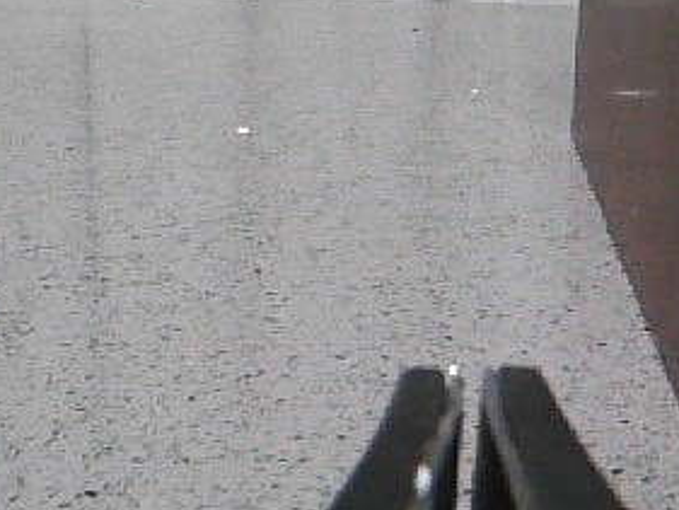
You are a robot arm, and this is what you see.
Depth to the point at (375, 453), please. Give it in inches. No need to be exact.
approx. 4 inches
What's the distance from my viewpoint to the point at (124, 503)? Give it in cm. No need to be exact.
approx. 30 centimetres
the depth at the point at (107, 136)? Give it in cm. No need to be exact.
approx. 53 centimetres
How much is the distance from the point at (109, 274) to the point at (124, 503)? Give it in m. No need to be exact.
approx. 0.12 metres
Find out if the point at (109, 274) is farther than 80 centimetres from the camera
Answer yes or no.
no
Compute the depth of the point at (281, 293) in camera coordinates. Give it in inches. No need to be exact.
approx. 15 inches
